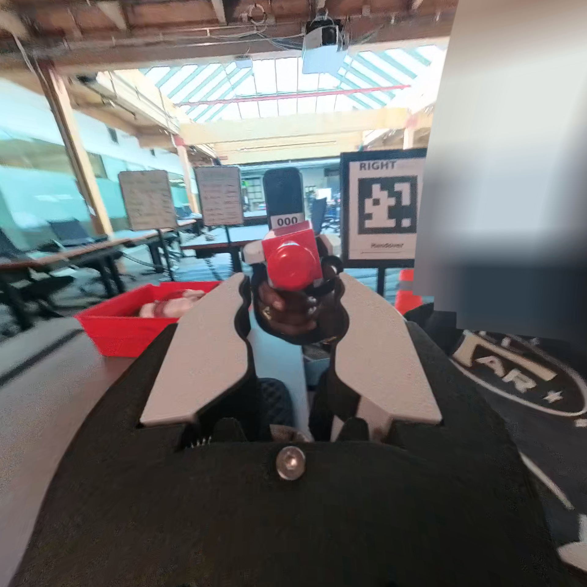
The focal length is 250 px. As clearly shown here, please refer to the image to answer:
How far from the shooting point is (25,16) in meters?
3.020

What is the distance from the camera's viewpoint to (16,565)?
216 millimetres

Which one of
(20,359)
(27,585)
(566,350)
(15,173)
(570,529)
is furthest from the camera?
(15,173)

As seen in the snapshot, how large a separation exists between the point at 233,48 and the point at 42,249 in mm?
3406

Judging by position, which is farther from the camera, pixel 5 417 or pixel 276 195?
pixel 5 417

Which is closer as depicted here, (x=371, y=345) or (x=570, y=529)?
(x=371, y=345)

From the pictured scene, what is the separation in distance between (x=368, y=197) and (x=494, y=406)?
0.541 meters

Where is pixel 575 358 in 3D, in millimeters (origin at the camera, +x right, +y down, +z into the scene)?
(227, 53, 199)

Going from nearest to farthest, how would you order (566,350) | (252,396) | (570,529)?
1. (252,396)
2. (570,529)
3. (566,350)

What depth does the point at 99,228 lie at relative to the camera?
159.33 inches

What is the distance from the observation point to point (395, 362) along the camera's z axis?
76 mm

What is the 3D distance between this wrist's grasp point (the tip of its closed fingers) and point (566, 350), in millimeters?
242

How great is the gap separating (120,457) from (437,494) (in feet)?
0.212

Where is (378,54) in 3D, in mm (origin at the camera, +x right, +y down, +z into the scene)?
(1455, -4119, 4240)

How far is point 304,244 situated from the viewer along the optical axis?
0.142 metres

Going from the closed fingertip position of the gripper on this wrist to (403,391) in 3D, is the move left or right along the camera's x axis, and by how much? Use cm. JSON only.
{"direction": "right", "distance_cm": 3.1}

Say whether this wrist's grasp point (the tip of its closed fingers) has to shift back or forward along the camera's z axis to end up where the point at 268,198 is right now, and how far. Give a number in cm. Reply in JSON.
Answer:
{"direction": "forward", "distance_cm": 13.5}

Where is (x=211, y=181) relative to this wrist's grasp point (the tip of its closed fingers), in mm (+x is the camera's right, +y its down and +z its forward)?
(-463, -624, 1253)

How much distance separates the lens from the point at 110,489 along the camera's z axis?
4.9cm

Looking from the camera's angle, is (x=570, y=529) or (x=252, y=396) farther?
(x=570, y=529)

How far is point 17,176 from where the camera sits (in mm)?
4120

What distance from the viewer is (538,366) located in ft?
0.719

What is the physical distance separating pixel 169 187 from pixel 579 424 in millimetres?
1692

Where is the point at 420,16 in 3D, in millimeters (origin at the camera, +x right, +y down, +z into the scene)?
(1641, -3584, 3189)

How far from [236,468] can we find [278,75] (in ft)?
21.037

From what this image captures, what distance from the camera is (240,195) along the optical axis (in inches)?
58.21

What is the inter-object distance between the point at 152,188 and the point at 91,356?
1173 mm
